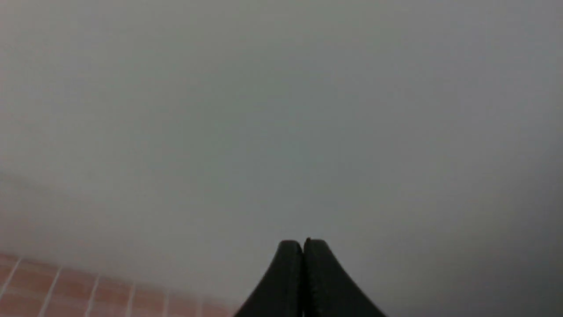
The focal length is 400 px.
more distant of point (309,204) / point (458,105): Point (309,204).
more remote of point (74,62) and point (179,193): Point (179,193).
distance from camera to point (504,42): 33.9 centimetres.
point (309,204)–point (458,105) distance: 17.5 centimetres.
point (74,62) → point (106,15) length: 5.0 centimetres.
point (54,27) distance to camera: 30.9 centimetres.
